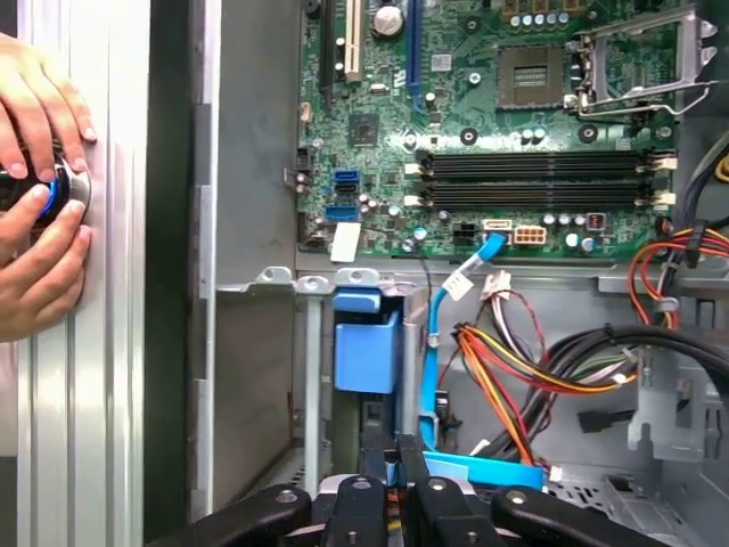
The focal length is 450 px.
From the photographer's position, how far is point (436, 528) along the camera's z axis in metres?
0.090

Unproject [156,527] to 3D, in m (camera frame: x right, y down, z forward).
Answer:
(-0.083, 0.099, 0.178)

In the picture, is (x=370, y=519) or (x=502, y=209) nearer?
(x=370, y=519)

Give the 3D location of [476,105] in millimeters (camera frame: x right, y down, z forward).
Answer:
(76, -118, 304)

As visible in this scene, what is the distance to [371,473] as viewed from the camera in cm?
12.9

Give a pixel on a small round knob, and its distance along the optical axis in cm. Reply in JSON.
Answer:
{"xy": [51, 194], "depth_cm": 35.8}

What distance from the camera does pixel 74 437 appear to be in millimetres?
392

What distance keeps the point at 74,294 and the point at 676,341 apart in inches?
17.14

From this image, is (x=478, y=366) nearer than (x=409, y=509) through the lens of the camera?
No

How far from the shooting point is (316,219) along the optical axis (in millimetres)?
314

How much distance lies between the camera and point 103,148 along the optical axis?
15.00 inches

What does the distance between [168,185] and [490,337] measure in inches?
7.16

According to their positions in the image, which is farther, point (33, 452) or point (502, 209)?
point (33, 452)

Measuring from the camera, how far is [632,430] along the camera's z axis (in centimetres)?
24.8

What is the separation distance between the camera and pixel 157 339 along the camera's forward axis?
0.176 meters

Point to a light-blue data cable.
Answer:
(433,343)

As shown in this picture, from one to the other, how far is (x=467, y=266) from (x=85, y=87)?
0.359 metres

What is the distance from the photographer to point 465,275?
0.851 feet

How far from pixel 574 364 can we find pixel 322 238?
181 mm
